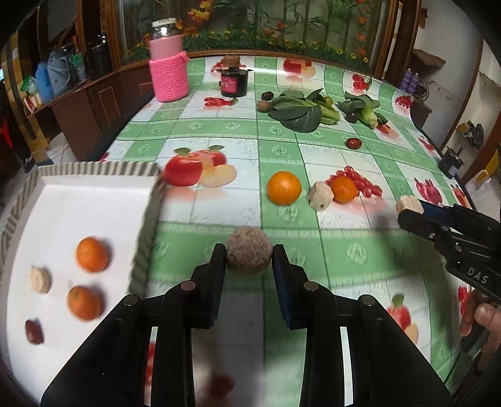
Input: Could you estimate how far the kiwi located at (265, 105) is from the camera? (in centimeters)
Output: The camera is 31 cm from the kiwi located at (265, 105).
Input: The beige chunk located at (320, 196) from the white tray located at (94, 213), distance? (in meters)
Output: ~0.25 m
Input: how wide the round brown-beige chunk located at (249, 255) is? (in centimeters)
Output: I'd put it at 3 cm.
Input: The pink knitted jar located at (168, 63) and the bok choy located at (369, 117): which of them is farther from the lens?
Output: The bok choy is further.
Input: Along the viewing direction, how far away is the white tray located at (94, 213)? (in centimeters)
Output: It's about 16 cm away.
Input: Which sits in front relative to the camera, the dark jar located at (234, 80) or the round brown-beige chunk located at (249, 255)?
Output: The round brown-beige chunk is in front.
